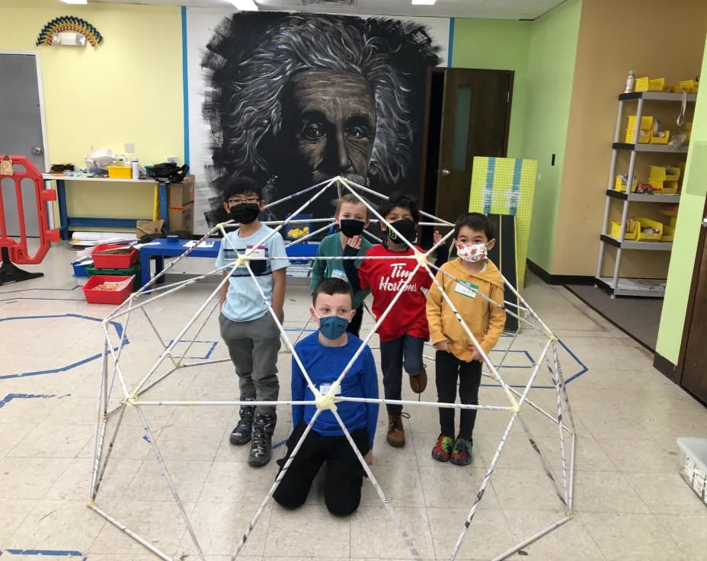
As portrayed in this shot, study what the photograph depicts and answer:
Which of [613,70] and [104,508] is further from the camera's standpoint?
[613,70]

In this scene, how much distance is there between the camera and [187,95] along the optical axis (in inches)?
280

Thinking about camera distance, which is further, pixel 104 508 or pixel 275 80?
pixel 275 80

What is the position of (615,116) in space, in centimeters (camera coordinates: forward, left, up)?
(565, -250, 157)

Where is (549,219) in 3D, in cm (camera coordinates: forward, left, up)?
(608, -202, 63)

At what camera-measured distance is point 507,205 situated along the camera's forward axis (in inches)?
215

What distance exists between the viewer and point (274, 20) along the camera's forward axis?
272 inches

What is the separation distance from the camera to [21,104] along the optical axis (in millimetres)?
7172

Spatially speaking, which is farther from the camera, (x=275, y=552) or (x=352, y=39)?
(x=352, y=39)

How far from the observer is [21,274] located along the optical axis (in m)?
5.59

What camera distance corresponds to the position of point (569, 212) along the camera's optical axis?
5840mm

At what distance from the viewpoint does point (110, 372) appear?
11.8ft

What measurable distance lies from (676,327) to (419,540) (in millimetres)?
2460

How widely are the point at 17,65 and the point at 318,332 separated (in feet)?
21.8

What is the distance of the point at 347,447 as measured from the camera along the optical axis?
2.38 metres

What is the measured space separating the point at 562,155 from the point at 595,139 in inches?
13.0

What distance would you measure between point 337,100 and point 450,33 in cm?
154

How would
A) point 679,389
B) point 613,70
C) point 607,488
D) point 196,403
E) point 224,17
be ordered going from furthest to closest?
1. point 224,17
2. point 613,70
3. point 679,389
4. point 607,488
5. point 196,403

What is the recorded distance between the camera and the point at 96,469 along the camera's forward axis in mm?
2354

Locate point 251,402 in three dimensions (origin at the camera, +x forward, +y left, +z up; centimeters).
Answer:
(206, 36, -43)

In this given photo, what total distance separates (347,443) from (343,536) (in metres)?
0.35

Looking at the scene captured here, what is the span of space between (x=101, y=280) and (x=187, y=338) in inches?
56.1

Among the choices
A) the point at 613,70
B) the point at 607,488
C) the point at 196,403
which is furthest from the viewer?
the point at 613,70
